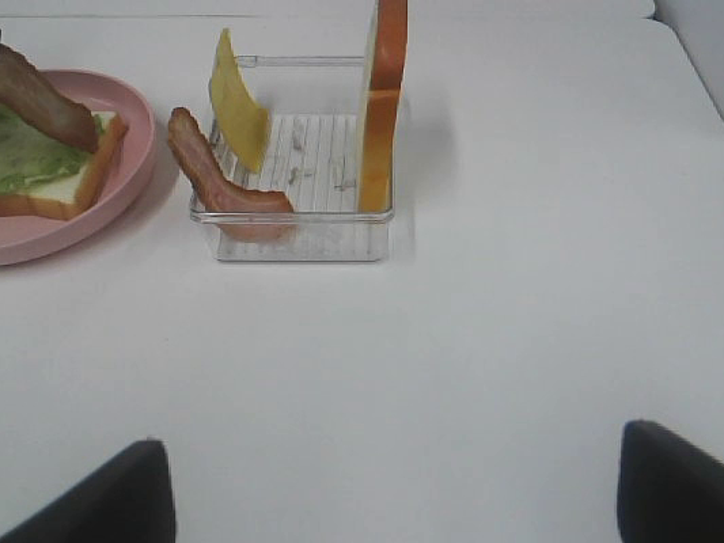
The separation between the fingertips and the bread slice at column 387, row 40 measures 343 millimetres.
